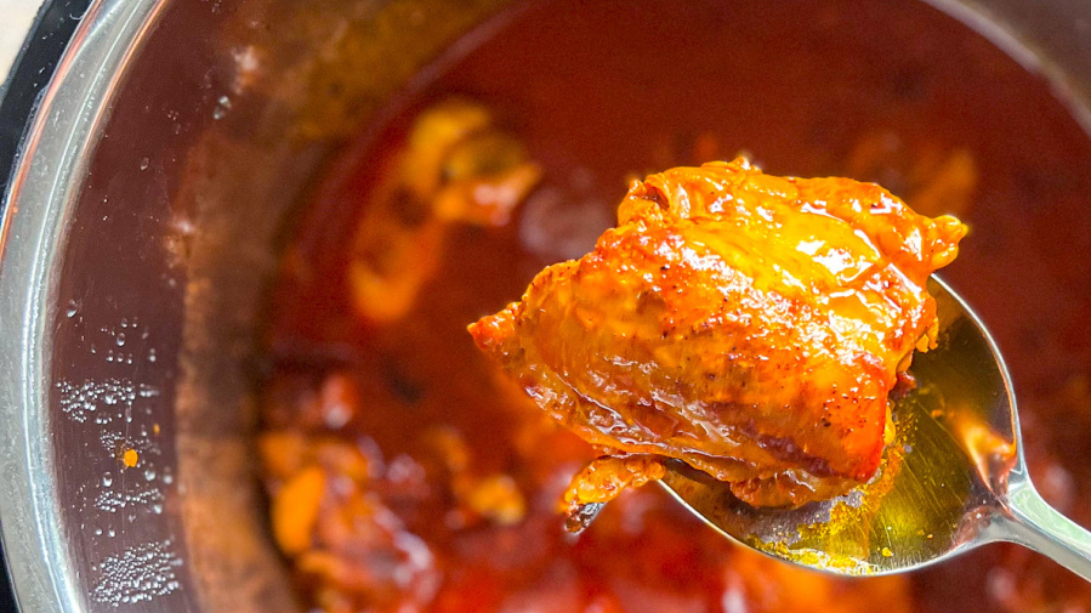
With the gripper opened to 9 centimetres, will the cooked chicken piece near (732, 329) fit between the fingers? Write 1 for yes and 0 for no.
1
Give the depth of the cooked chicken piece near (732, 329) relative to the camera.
~32.0 centimetres
